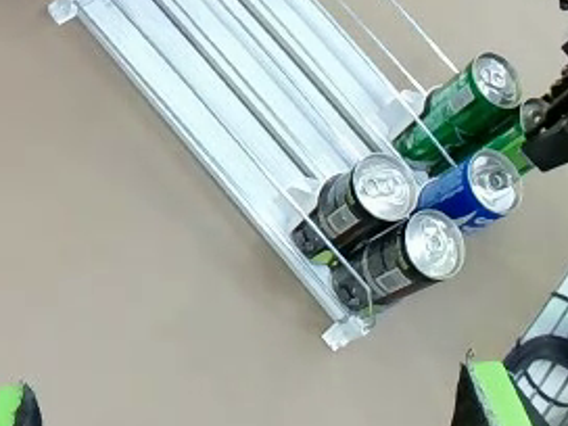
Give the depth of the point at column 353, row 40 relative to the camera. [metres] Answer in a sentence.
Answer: The distance between the lens and the point at column 353, row 40 is 0.741 m.
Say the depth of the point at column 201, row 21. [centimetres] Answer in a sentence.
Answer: The point at column 201, row 21 is at a depth of 66.6 cm.
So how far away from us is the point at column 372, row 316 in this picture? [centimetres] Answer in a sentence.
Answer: The point at column 372, row 316 appears at a camera distance of 61.6 cm.
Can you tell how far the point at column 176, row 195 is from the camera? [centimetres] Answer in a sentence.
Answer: The camera sees the point at column 176, row 195 at a depth of 60.7 cm.
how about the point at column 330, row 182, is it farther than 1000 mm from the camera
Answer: no
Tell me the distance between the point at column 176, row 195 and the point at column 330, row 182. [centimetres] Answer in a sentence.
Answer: Taking depth into account, the point at column 176, row 195 and the point at column 330, row 182 are 12.7 cm apart.
